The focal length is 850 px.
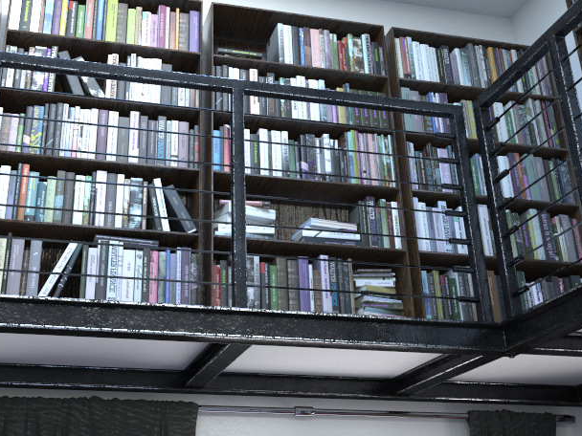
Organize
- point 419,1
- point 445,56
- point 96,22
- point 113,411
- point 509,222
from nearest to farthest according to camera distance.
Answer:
point 113,411
point 96,22
point 509,222
point 445,56
point 419,1

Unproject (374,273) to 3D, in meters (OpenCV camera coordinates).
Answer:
(0.35, 0.23, 3.64)

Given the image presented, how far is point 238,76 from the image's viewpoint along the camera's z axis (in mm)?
3779

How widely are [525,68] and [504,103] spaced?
1.39 m

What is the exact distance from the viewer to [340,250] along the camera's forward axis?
11.9 feet

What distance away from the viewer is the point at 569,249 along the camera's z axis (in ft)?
13.0

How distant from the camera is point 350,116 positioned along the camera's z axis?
12.7ft

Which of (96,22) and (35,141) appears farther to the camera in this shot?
(96,22)

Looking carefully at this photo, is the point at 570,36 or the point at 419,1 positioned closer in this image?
the point at 570,36

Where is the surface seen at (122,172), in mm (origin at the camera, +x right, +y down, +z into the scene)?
(-704, -188, 3499)

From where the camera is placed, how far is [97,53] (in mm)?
3669

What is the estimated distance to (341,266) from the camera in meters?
3.57

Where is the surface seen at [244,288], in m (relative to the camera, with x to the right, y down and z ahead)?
(-0.15, 0.22, 2.70)

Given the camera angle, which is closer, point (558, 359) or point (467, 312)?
point (558, 359)

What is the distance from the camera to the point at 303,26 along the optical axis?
405 cm

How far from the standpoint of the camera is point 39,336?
9.33 ft

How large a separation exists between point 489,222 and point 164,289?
1521 millimetres

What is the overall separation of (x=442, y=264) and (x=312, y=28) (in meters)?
1.27

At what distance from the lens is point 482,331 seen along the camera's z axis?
2.91 metres

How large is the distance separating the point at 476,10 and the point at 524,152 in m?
0.98

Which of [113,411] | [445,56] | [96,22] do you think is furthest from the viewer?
[445,56]

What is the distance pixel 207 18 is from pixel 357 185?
1067mm

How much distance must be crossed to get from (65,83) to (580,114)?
210 centimetres
